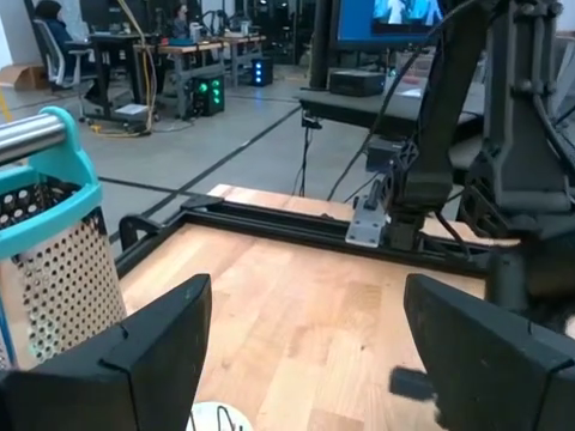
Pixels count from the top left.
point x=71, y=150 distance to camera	29.7 centimetres.
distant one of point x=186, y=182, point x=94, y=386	Point x=186, y=182.
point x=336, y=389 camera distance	38.4 centimetres.
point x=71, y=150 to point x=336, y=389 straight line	32.5 centimetres.
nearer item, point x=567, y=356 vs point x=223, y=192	Point x=567, y=356.
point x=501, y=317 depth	7.8 centimetres.
